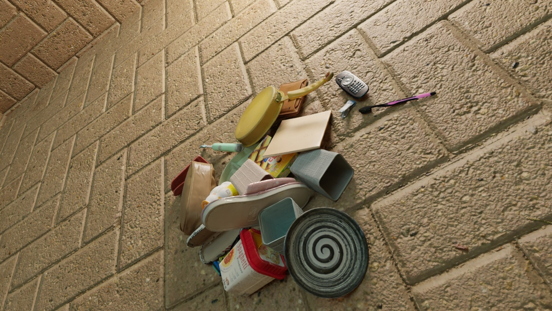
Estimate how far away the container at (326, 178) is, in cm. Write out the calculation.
Edges: (298, 155), (347, 186)
Actual span parallel to the image plane ≈ 13.8 cm
Span in pixels = √((347 - 298)² + (186 - 155)²) = 58 px
Focal length ≈ 400 px
Depth = focal length · actual span / span in pixels = 400 · 13.8 / 58 = 95.2 cm
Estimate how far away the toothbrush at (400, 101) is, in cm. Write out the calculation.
Edges: (359, 111), (435, 92)
Actual span parallel to the image plane ≈ 19.6 cm
Span in pixels = √((435 - 359)² + (111 - 92)²) = 78 px
Depth = focal length · actual span / span in pixels = 400 · 19.6 / 78 = 100.5 cm
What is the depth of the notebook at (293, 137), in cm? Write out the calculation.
Edges: (263, 157), (330, 111)
Actual span parallel to the image plane ≈ 21.5 cm
Span in pixels = √((330 - 263)² + (157 - 111)²) = 81 px
Depth = focal length · actual span / span in pixels = 400 · 21.5 / 81 = 106.2 cm
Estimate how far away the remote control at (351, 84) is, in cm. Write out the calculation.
Edges: (338, 74), (364, 94)
Actual span parallel to the image plane ≈ 9.3 cm
Span in pixels = √((364 - 338)² + (94 - 74)²) = 33 px
Depth = focal length · actual span / span in pixels = 400 · 9.3 / 33 = 112.7 cm
